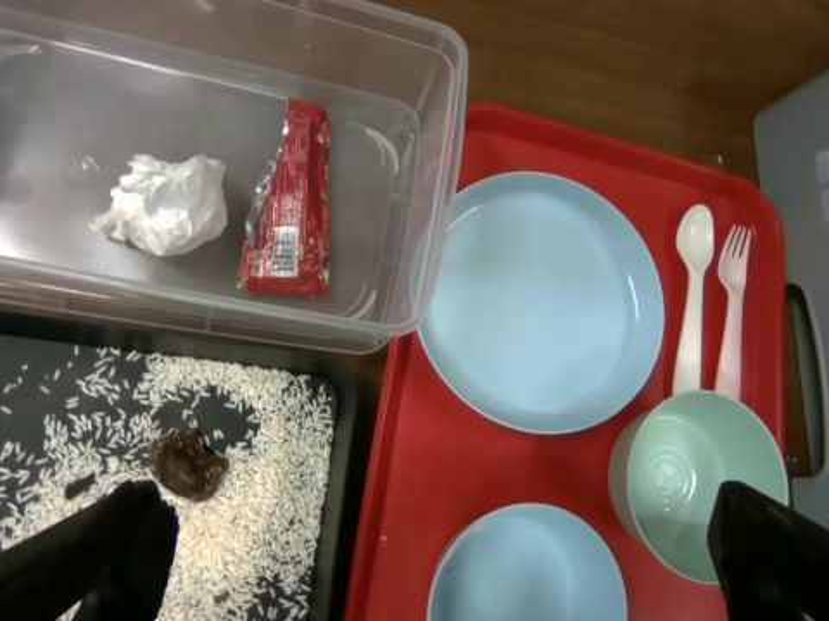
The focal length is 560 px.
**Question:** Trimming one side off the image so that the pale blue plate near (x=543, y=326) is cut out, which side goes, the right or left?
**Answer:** right

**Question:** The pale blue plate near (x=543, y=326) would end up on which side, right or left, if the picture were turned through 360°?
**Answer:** right

